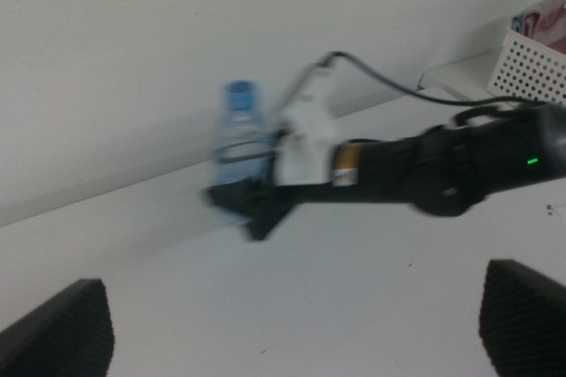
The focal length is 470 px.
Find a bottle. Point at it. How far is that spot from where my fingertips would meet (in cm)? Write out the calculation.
Where the fingertips would meet: pixel (292, 311), depth: about 11.9 cm
Bottle: pixel (244, 146), depth: about 45.8 cm
Forward = object depth - fingertip depth = 45.8 - 11.9 = 33.9 cm
Right of the fingertips: about -3.4 cm
Down from the fingertips: about -7.2 cm
Straight-line distance = sqrt(forward^2 + right^2 + down^2) = sqrt(33.9^2 + (-3.4)^2 + (-7.2)^2) = 34.8 cm
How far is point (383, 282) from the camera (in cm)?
59.2
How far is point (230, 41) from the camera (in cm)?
68.5
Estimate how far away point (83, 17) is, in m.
0.541
